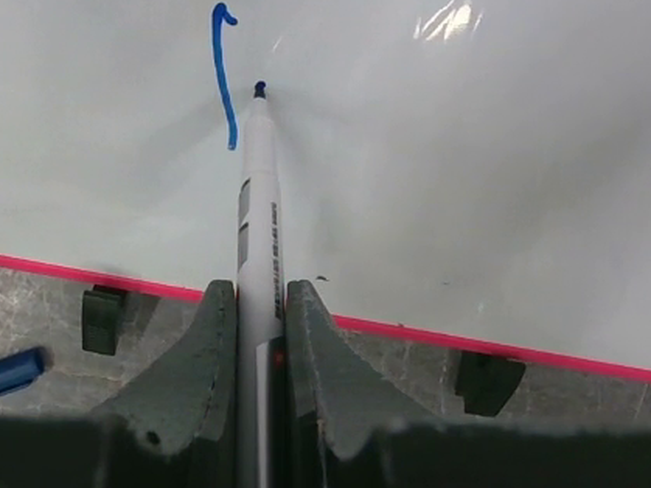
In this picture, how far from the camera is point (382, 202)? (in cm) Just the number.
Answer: 21.1
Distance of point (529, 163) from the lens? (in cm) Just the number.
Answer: 19.4
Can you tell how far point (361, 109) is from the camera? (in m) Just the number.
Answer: 0.186
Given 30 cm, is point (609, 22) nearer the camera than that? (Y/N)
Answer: Y
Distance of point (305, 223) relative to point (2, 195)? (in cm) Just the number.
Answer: 10.5
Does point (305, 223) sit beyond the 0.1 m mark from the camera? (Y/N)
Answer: Y
